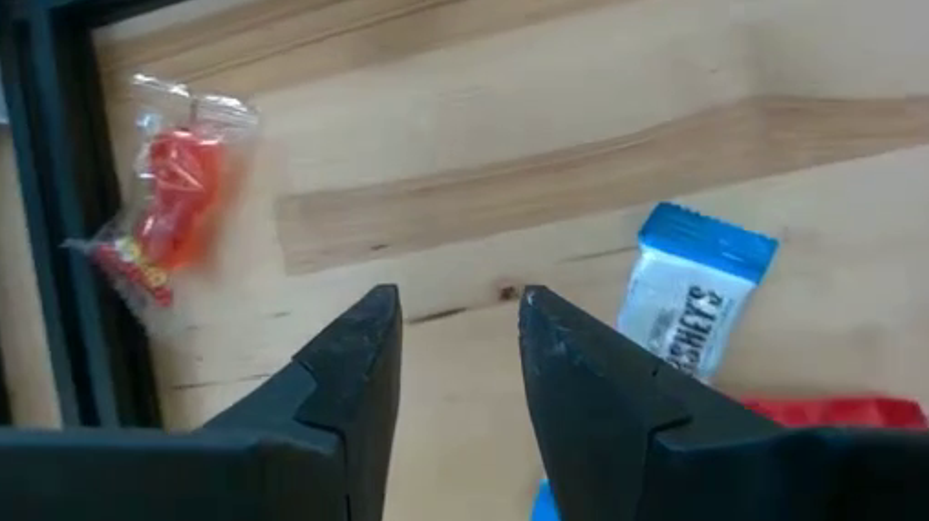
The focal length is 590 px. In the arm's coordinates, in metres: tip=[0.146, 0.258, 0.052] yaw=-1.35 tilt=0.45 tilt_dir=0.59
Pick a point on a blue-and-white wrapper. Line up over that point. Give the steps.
Blue-and-white wrapper: pixel (697, 298)
Going straight down, the gripper lands at: (486, 294)
Error right in the picture ≈ 0.055 m
Error up in the picture ≈ 0.000 m
Picture right, in the arm's axes = (cos(yaw), sin(yaw)) = (cos(-1.35), sin(-1.35)) = (0.219, -0.976)
Picture up, in the arm's axes = (-sin(yaw), cos(yaw)) = (0.976, 0.219)
Move = error right × picture right + error up × picture up = 0.055 × (0.219, -0.976) + 0.000 × (0.976, 0.219) = (0.012, -0.054) m
New position = tip + move = (0.146, 0.258) + (0.012, -0.054) = (0.158, 0.204) m
Length of the move = √(0.012² + (-0.054)²) = 0.055 m
Already lined up (within 0.02 m)? 0.055 ≥ 0.02, so no
